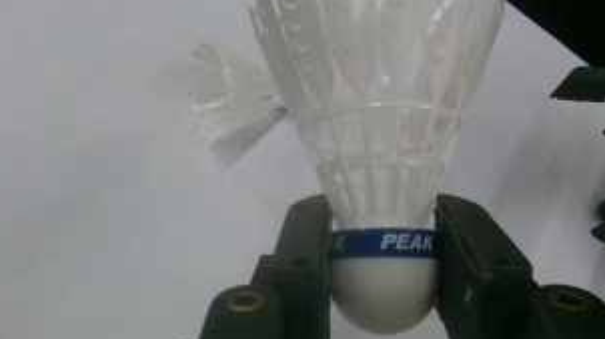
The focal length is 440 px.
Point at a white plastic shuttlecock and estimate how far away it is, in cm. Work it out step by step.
Location: (235, 95)
Edge pixels: (212, 44), (247, 126)
Size in the image = √((247 - 212)² + (126 - 44)²) = 89 px
Physical size ≈ 5.4 cm
Distance from the camera = focal length × physical size / size in the image = 440 × 5.4 / 89 = 26.7 cm
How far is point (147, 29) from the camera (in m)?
0.31
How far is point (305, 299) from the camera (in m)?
0.07
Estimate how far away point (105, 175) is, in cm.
26.7
